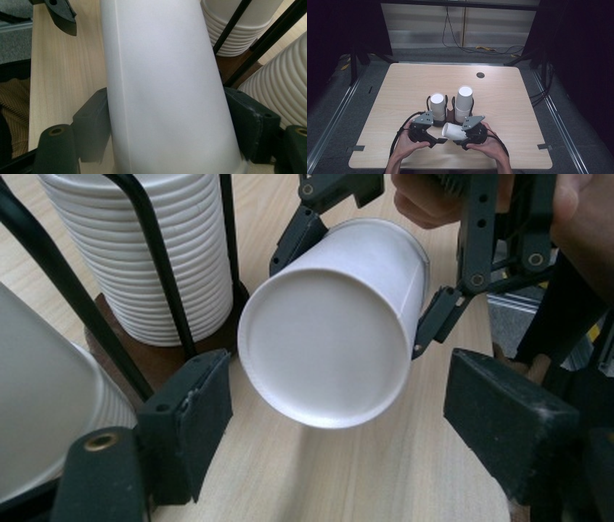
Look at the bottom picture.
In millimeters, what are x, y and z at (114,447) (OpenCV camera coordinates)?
(-37, 19, 61)

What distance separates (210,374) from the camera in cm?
8.2

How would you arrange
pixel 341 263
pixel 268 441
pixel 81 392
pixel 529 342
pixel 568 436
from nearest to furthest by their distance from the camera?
1. pixel 568 436
2. pixel 341 263
3. pixel 81 392
4. pixel 268 441
5. pixel 529 342

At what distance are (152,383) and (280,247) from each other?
106mm

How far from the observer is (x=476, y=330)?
0.798 feet

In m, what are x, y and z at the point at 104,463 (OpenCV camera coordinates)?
(-0.036, 0.021, 0.056)

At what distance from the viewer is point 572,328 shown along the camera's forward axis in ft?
1.234

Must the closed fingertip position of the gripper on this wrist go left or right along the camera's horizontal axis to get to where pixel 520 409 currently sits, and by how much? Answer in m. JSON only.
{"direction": "right", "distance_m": 0.036}

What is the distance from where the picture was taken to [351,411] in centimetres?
10.4

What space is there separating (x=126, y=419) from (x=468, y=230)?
0.172 m

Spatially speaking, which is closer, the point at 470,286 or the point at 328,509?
the point at 470,286

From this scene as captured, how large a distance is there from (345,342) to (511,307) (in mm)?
1229

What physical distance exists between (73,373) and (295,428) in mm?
111

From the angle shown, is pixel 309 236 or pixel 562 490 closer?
pixel 562 490

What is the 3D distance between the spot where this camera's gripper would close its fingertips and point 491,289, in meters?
0.077

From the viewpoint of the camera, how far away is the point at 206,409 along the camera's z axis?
78 millimetres

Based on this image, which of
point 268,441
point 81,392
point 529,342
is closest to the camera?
point 81,392

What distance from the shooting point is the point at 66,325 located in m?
0.211

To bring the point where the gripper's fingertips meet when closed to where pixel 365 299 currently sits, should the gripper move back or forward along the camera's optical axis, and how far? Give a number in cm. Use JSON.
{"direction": "back", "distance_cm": 2.5}

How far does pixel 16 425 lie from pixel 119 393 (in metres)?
0.054

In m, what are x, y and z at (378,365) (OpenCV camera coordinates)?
(0.022, 0.005, 0.095)

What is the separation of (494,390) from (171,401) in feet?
0.247

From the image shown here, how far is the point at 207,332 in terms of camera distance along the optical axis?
0.647ft

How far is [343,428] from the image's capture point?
104 mm

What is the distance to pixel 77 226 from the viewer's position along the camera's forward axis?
132 millimetres

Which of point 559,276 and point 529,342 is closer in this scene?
point 559,276

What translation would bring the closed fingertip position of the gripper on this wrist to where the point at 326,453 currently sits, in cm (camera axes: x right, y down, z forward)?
(0.1, 5.2, 6.2)
